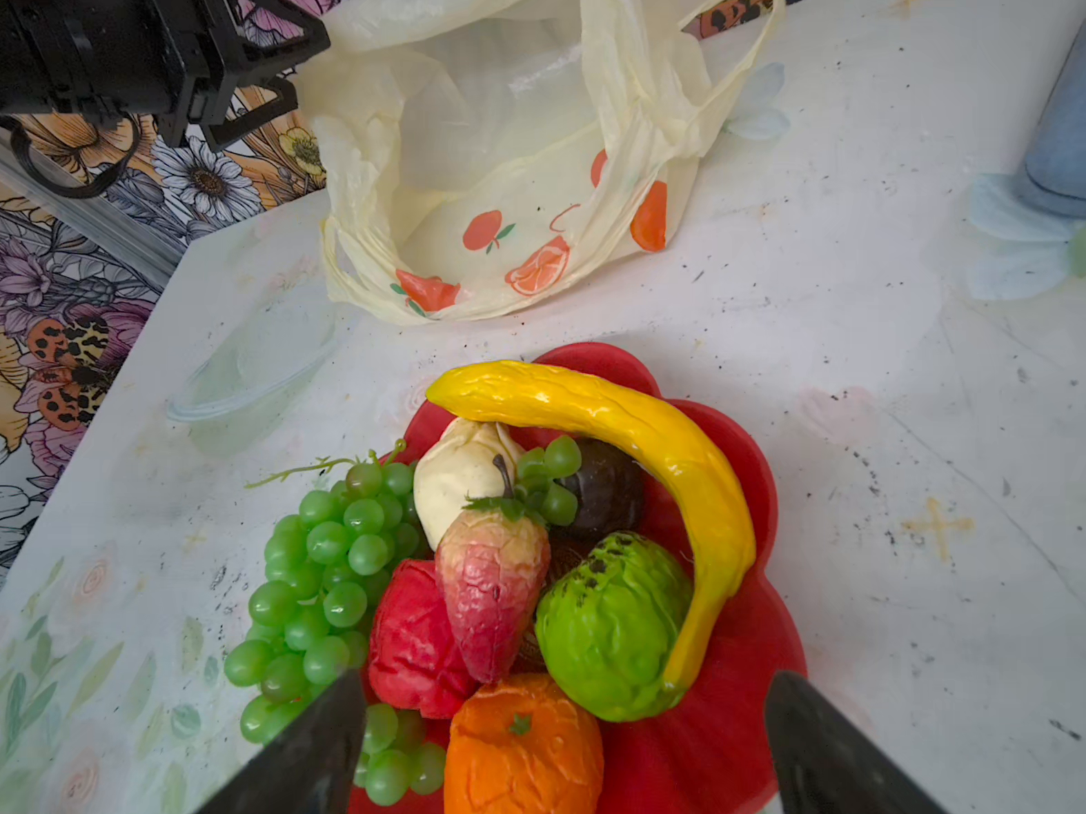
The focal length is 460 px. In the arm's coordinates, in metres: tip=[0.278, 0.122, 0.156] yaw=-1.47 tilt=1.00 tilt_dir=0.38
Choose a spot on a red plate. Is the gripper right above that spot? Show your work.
Red plate: pixel (687, 770)
Spot straight below the gripper: (665, 695)
Offset right in the image ≈ 0.002 m
Offset up in the image ≈ -0.024 m
Image right, in the arm's axes = (cos(yaw), sin(yaw)) = (cos(-1.47), sin(-1.47)) = (0.101, -0.995)
Image up, in the arm's axes = (-sin(yaw), cos(yaw)) = (0.995, 0.101)
Move = offset right · image right + offset up · image up = 0.002 · (0.101, -0.995) + (-0.024) · (0.995, 0.101) = (-0.024, -0.004) m
Goal = tip + move = (0.278, 0.122) + (-0.024, -0.004) = (0.254, 0.118) m
Length of the move = √((-0.024)² + (-0.004)²) = 0.024 m
Lined up (within 0.02 m)? 0.024 ≥ 0.02, so no
